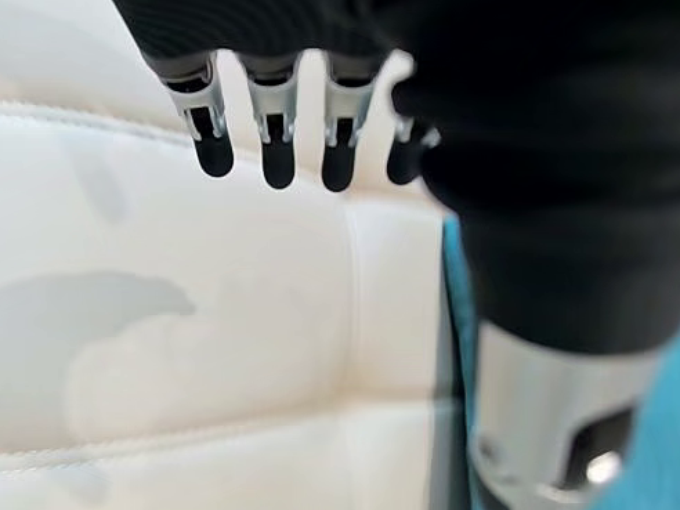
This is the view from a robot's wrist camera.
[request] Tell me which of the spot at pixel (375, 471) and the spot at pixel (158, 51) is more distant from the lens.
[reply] spot at pixel (375, 471)
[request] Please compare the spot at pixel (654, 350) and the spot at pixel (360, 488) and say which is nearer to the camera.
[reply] spot at pixel (654, 350)
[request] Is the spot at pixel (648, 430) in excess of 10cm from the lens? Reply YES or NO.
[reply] YES
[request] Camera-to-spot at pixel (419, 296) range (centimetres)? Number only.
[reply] 34.3
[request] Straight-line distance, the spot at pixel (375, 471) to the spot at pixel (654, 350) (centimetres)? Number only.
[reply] 28.5
